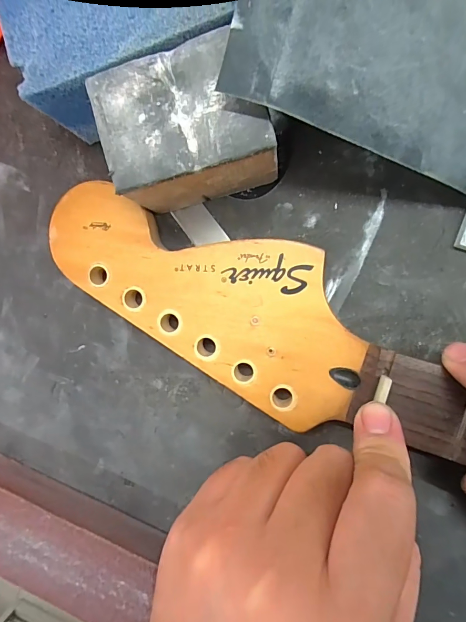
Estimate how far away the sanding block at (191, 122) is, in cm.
18.0
